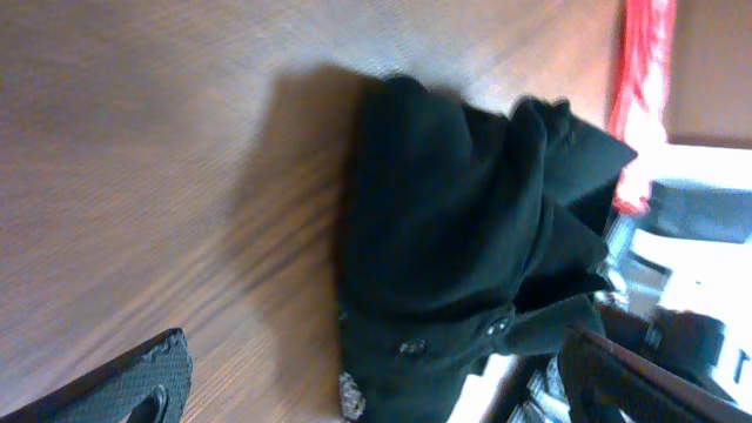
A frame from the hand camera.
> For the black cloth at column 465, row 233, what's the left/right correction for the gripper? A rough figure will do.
4 centimeters to the right
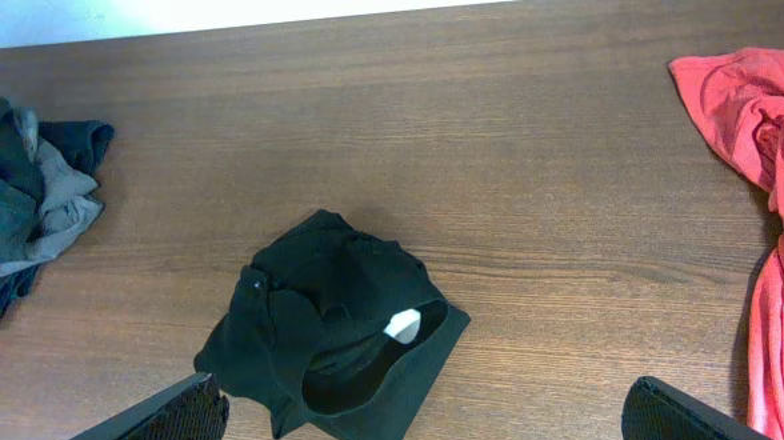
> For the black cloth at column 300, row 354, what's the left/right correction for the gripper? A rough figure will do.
10 centimeters to the left
